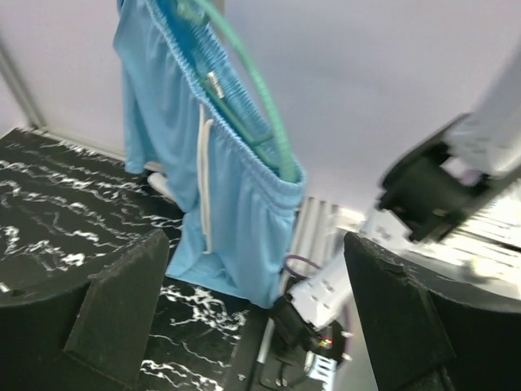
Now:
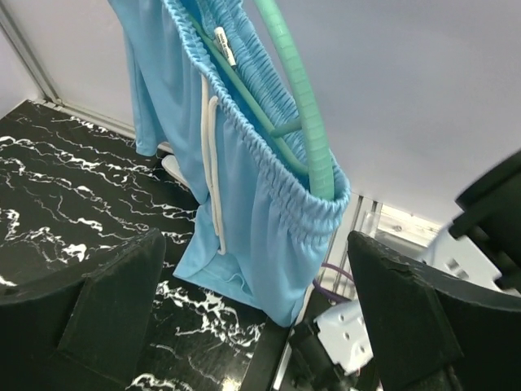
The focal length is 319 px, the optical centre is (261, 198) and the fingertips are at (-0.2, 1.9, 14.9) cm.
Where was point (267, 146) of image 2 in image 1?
[250, 150]
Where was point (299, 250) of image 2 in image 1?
[275, 222]
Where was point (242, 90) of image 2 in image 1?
[229, 114]
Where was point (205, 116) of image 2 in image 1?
[201, 134]
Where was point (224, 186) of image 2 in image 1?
[213, 189]
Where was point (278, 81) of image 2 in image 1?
[254, 108]
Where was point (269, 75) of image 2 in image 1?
[247, 104]
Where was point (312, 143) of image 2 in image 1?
[280, 145]
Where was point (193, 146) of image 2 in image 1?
[186, 159]
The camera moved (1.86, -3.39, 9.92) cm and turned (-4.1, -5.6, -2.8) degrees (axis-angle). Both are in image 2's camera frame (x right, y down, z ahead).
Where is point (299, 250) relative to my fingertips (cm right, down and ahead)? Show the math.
In image 1: (275, 222)
Lens distortion: small
With the camera's turn undone = (275, 222) rotated by (4.1, 5.6, 2.8) degrees = (306, 201)
Parallax in y = 201 - 250 = -49 px
Pixels from centre = 201 - 198 = 3 px
Depth = (focal length * move down - pixels from centre * move ahead) / parallax = (319 * (-3.39) - 3 * 9.92) / (-49) = (-1081.41 - 29.76) / (-49) = -1111.17 / (-49) = 22.7 cm
Right of the camera = (x - centre x) * depth / focal length = (299 - 261) * 22.7 / 319 = 2.7 cm
Down from the camera = (y - centre y) * depth / focal length = (250 - 198) * 22.7 / 319 = 3.7 cm
From the fingertips = (right, down, depth) - fingertips = (2.7, 3.7, 22.7) - (-0.2, 1.9, 14.9) = (2.9, 1.8, 7.8) cm
Between the fingers? no
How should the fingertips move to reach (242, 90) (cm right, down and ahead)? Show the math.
In image 1: (229, 114)
Lens distortion: small
With the camera's turn undone = (229, 114) rotated by (4.1, 5.6, 2.8) degrees = (265, 89)
Parallax in x = 265 - 242 = 23 px
Pixels from centre = 265 - 261 = 4 px
Depth = (focal length * move right - pixels from centre * move ahead) / parallax = (319 * 1.86 - 4 * 9.92) / 23 = (593.34 - 39.68) / 23 = 553.66 / 23 = 24.1 cm
Right of the camera = (x - centre x) * depth / focal length = (242 - 261) * 24.1 / 319 = -1.4 cm
Down from the camera = (y - centre y) * depth / focal length = (90 - 198) * 24.1 / 319 = -8.2 cm
From the fingertips = (right, down, depth) - fingertips = (-1.4, -8.2, 24.1) - (-0.2, 1.9, 14.9) = (-1.2, -10.1, 9.2) cm
Between the fingers? no
